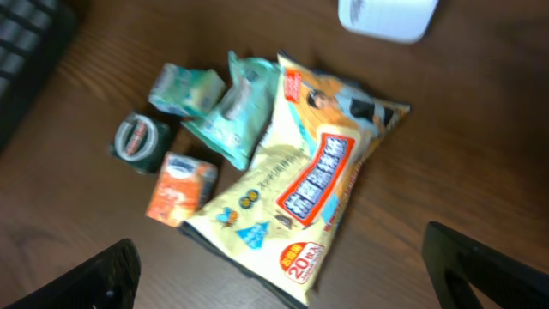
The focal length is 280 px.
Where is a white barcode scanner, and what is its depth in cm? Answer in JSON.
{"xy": [388, 20], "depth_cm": 27.6}
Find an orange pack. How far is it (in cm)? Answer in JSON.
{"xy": [187, 177], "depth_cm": 29.0}
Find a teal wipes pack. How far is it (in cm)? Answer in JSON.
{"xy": [229, 129], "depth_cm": 28.9}
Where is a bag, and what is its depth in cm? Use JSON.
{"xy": [266, 224], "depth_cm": 24.3}
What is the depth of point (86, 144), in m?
0.375
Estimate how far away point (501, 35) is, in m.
0.275
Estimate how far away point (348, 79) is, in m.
0.303
